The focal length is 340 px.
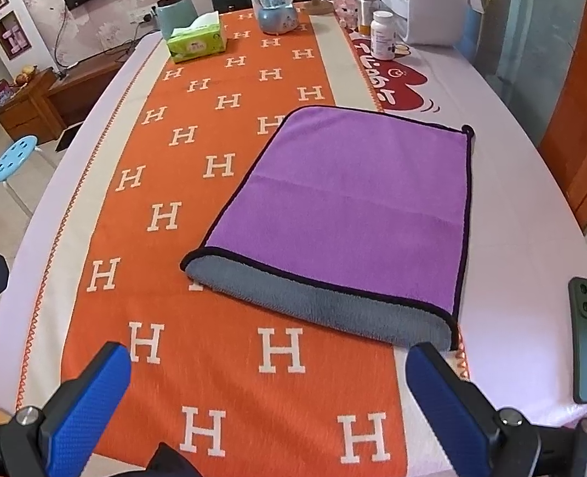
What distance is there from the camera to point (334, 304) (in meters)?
0.324

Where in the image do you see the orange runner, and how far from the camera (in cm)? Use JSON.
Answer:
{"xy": [139, 254], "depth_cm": 39.8}

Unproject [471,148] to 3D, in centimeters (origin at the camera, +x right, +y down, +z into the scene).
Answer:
(26.8, -13.5, 44.1)

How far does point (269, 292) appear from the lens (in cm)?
33.9

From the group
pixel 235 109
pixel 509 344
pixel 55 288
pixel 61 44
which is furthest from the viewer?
pixel 61 44

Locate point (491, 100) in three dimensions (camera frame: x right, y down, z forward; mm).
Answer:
(383, -264, 522)

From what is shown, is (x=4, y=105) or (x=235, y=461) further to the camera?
(x=4, y=105)

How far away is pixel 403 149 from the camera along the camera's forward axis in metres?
0.448

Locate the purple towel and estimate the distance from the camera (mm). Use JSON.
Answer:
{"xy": [355, 205], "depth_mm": 401}

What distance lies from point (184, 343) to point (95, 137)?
19.70 inches

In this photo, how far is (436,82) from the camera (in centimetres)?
55.9

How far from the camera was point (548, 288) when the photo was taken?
0.313 m

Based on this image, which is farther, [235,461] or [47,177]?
[47,177]

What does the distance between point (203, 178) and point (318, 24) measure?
60.4 cm

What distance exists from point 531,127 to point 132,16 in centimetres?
251.9

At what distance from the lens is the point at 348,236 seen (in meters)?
0.376

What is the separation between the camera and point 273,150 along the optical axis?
470 millimetres

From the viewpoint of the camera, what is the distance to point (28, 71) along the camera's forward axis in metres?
1.751

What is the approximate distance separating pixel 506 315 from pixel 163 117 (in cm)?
63.1
